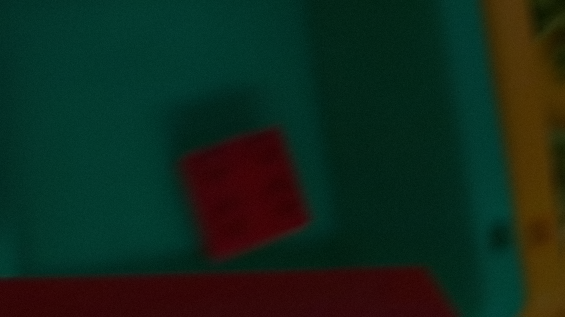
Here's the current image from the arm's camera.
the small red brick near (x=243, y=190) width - 1.3 in
